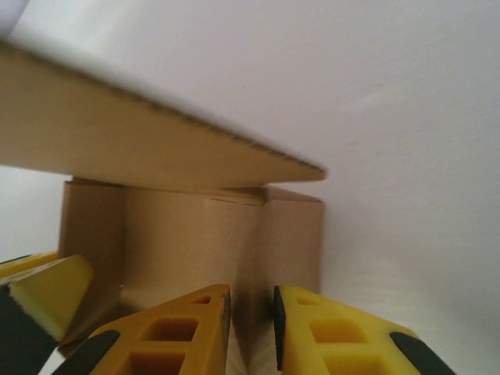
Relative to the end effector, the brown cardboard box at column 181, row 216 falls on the left.
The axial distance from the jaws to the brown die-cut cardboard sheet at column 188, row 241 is 6 cm.
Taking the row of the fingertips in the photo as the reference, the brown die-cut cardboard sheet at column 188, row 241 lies above it.
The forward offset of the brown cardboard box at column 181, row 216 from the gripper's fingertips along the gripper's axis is 7 cm.
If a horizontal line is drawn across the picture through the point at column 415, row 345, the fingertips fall above it.
